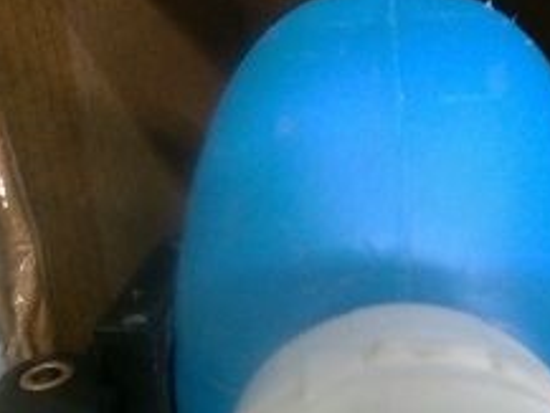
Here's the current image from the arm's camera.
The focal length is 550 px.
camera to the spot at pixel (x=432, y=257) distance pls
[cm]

6.8

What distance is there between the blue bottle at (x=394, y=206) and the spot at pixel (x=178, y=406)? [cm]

4.2

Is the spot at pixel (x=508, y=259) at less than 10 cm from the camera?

Yes

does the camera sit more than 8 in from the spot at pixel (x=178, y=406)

No

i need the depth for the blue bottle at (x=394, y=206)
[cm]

6.9

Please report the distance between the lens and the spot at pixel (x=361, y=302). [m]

0.069

